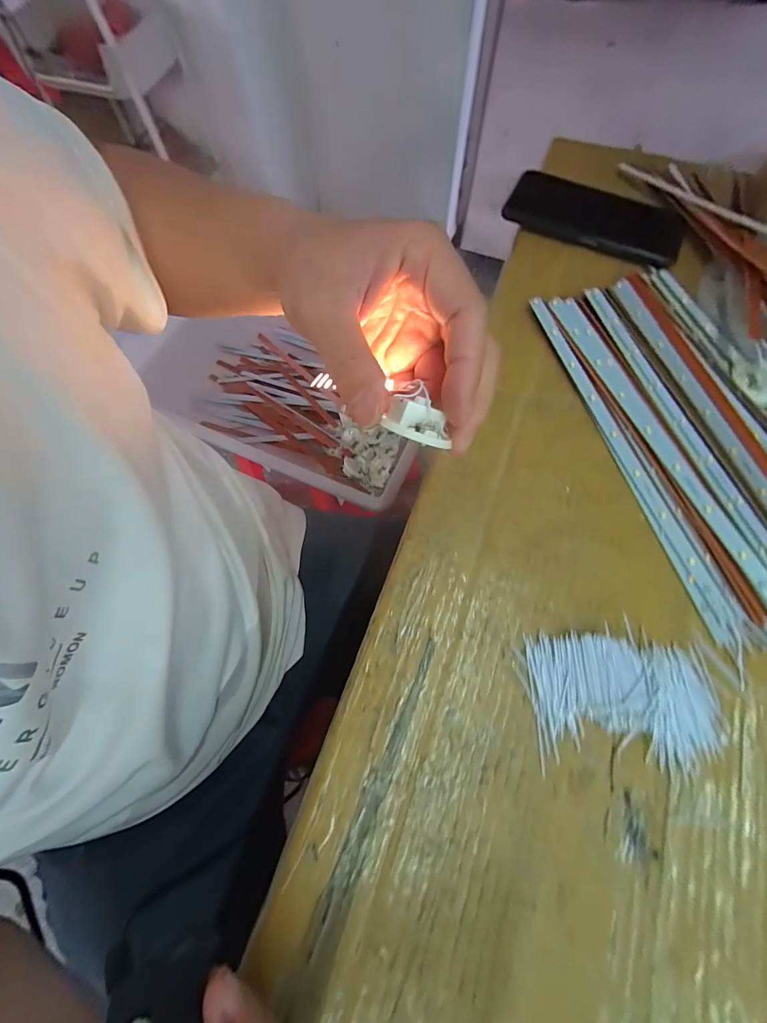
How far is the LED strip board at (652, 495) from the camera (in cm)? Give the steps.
Opposite edges: (542, 300), (738, 645)
Real size ≈ 28.9 cm
Size in the image = sqrt((738 - 542)^2 + (645 - 300)^2) = 397 px
Focal length ≈ 390 px
Depth = focal length * real size / size in the image = 390 * 28.9 / 397 = 28.4 cm
